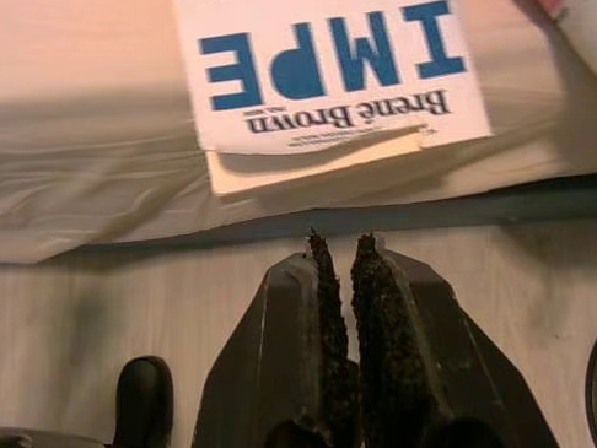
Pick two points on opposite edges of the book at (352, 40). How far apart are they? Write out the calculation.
Real size ≈ 15.2 cm
Edges: (181, 45), (462, 38)
Size in the image = √((462 − 181)² + (45 − 38)²) = 281 px
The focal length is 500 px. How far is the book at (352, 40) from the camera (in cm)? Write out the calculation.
Distance = focal length × real size ÷ size in the image = 500 × 15.2 ÷ 281 = 27.0 cm
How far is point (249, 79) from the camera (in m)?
0.254
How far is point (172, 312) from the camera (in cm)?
67.8
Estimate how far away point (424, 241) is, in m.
0.683
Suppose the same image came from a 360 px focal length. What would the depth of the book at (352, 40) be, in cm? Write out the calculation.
Distance = focal length × real size ÷ size in the image = 360 × 15.2 ÷ 281 = 19.5 cm
